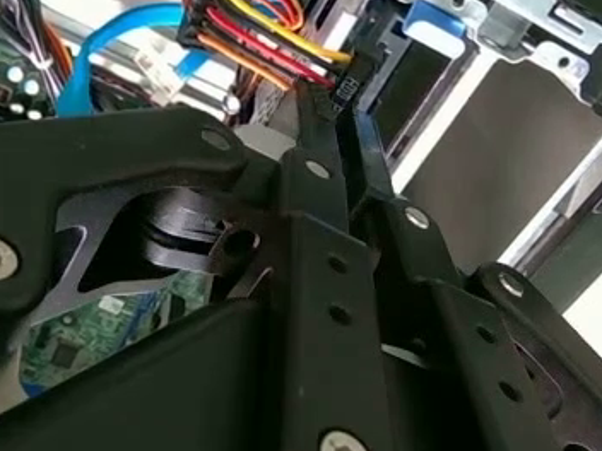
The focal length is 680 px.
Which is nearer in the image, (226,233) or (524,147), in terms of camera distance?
(226,233)

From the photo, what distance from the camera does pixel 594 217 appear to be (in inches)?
7.75

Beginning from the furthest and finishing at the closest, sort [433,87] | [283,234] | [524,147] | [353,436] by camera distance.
[524,147], [433,87], [283,234], [353,436]

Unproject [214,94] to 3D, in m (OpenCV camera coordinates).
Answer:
(-0.043, -0.065, 0.334)

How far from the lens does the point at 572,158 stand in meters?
0.222

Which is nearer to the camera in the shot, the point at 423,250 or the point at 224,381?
the point at 224,381

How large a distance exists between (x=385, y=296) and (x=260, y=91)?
162mm

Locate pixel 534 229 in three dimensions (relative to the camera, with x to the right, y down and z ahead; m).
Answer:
(0.070, 0.001, 0.206)

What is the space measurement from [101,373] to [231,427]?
1.5 centimetres

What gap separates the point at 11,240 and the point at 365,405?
1.71 inches

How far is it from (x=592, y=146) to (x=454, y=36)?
0.055 m

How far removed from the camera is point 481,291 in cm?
12.1

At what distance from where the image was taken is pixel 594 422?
0.105 metres

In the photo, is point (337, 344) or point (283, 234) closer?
point (337, 344)

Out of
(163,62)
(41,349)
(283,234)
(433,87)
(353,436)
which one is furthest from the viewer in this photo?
(41,349)

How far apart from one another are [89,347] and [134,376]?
0.382 m

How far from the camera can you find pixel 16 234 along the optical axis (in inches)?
3.00

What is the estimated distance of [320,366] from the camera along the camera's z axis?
0.257 feet

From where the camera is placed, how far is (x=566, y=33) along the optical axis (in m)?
0.171

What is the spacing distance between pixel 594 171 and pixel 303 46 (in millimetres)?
91

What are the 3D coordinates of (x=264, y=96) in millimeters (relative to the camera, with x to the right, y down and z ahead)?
(-14, -49, 254)

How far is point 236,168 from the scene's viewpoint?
11.3 centimetres

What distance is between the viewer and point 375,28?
0.615ft
